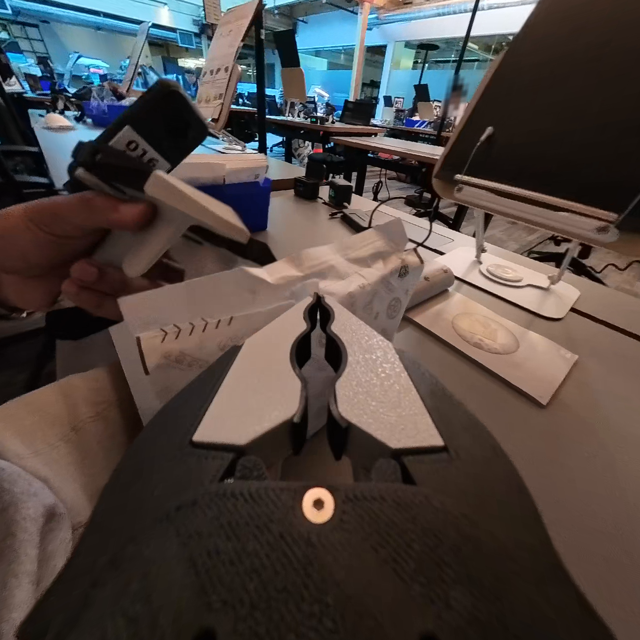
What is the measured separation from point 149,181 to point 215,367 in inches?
4.86

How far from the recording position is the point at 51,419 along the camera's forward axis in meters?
0.269

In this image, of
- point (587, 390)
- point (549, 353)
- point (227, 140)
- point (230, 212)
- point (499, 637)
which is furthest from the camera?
point (227, 140)

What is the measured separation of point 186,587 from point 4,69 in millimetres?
1884

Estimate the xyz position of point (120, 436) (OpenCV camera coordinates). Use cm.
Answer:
(-20.0, 11.6, 26.9)

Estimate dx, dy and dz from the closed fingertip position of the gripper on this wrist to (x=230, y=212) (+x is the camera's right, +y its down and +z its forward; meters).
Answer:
(-0.051, -0.047, 0.002)

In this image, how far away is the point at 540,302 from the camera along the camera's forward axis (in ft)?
1.461

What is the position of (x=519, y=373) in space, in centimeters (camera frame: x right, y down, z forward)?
(23.4, 6.2, 31.4)

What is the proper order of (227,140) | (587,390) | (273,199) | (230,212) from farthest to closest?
(227,140) > (273,199) > (587,390) > (230,212)

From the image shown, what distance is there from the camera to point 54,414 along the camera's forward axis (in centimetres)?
27.5

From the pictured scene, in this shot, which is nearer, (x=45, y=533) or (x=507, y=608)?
(x=507, y=608)

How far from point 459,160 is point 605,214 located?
0.696 feet

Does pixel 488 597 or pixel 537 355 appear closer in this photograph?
pixel 488 597

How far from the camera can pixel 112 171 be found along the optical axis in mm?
149

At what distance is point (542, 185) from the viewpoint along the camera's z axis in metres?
0.367

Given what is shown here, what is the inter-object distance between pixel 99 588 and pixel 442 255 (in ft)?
2.041

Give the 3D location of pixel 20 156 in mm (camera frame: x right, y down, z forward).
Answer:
(-1117, -610, 1002)

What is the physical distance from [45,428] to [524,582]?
1.230 feet

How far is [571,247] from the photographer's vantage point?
0.387 metres

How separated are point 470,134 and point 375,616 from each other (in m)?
0.573

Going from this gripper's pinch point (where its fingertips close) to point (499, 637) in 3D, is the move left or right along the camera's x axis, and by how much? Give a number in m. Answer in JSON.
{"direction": "right", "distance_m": 0.024}

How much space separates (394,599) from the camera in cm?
4.0

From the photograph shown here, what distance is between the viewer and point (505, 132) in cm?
40.0

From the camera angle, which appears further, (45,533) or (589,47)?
(589,47)

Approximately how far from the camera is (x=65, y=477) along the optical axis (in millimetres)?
228

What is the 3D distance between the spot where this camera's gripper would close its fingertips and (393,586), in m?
0.125

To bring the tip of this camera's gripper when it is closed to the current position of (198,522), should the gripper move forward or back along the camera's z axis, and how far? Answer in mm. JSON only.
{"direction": "back", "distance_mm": 105}
